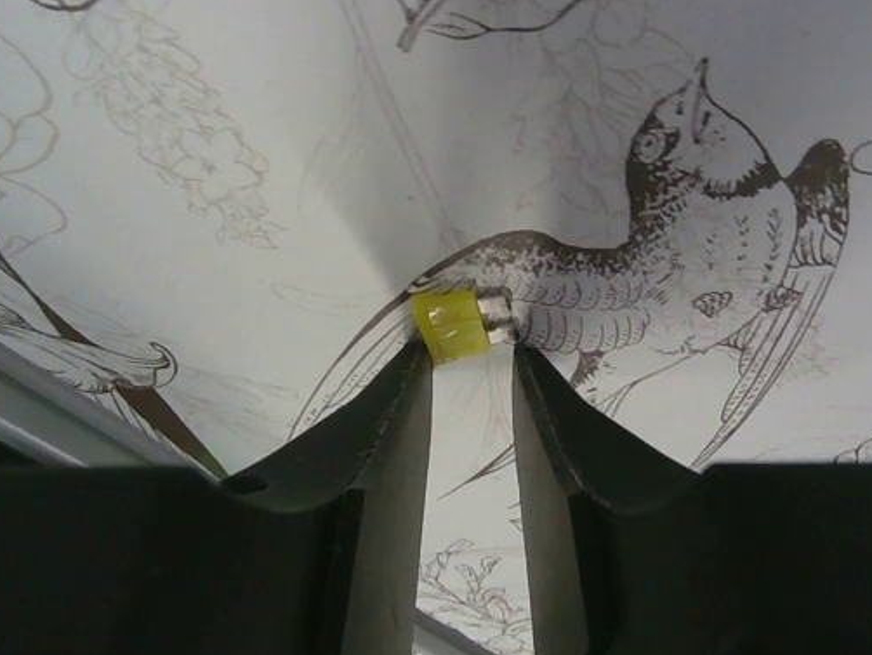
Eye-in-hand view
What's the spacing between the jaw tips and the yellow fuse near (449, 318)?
1.5 cm
